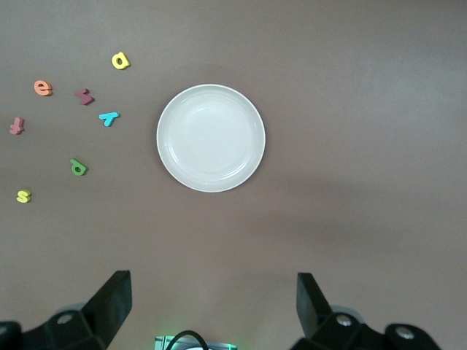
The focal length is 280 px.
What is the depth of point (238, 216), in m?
0.58
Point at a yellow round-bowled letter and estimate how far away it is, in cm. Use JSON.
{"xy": [120, 60], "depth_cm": 50.1}
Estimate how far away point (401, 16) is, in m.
0.49
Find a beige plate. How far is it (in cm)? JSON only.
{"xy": [211, 138], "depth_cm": 53.6}
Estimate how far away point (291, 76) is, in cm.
51.6
